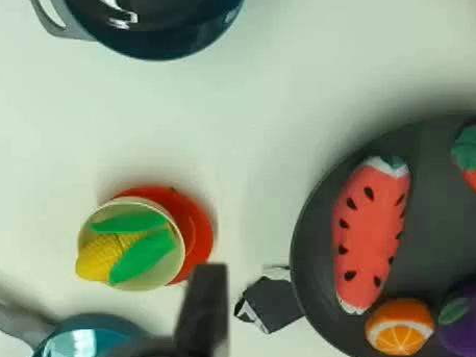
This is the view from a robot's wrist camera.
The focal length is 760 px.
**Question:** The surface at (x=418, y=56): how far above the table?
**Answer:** 0 inches

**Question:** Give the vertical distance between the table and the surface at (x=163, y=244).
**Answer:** 2 inches

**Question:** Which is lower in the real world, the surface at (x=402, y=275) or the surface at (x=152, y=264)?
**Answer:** The surface at (x=402, y=275)

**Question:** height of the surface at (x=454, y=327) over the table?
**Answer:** 3 inches

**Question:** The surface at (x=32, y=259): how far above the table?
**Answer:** 0 inches

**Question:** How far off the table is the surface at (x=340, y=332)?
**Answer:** 1 inch

